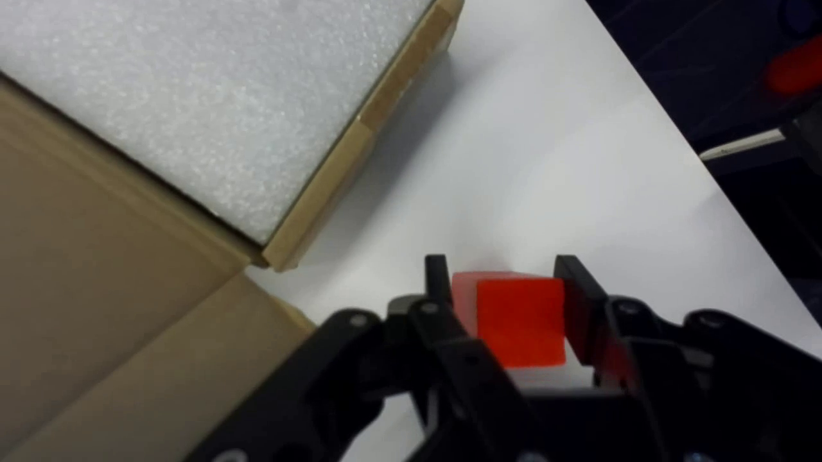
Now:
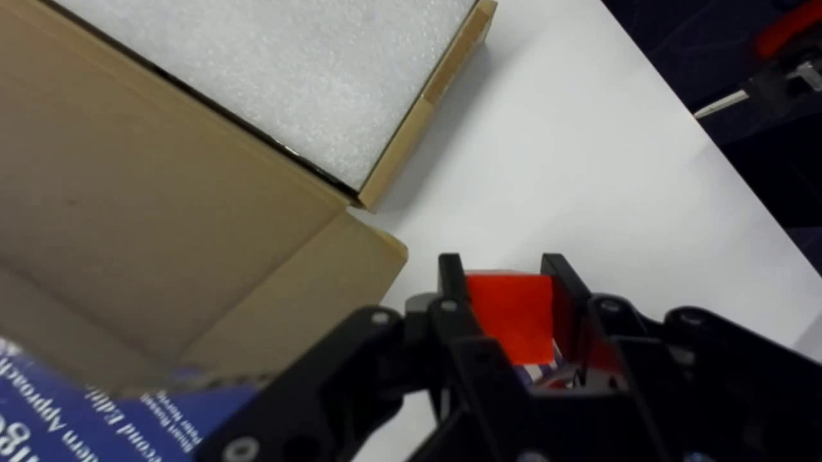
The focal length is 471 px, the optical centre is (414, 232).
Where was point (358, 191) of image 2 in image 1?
[263, 245]
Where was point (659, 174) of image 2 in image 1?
[656, 227]
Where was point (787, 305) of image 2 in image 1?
hidden
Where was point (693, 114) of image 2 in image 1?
[699, 155]
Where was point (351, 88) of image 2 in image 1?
[259, 103]
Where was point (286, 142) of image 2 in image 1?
[161, 173]
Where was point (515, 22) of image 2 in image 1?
[486, 29]
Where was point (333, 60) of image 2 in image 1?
[235, 62]
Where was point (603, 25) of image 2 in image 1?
[593, 40]
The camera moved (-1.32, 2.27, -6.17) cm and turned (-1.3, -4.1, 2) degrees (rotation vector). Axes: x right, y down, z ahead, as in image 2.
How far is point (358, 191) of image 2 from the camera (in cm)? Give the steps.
Match in image 1: (263, 245)
Lens distortion: small
With the camera's turn undone = (263, 245) rotated by (1.3, 4.1, -2) degrees = (300, 239)
Disparity in x = 300 - 358 = -58 px
Pixels from centre = 300 - 414 = -114 px
Depth = (focal length * move right - pixels from centre * move ahead) / disparity = (471 * (-1.32) - (-114) * (-6.17)) / (-58) = (-621.72 - 703.38) / (-58) = -1325.1 / (-58) = 22.8 cm
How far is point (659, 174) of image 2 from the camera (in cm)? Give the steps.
Match in image 1: (656, 227)
Lens distortion: small
With the camera's turn undone = (656, 227) rotated by (1.3, 4.1, -2) degrees = (700, 206)
Disparity in x = 700 - 659 = 41 px
Pixels from centre = 700 - 414 = 286 px
Depth = (focal length * move right - pixels from centre * move ahead) / disparity = (471 * (-1.32) - 286 * (-6.17)) / 41 = (-621.72 - (-1764.62)) / 41 = 1142.9 / 41 = 27.9 cm
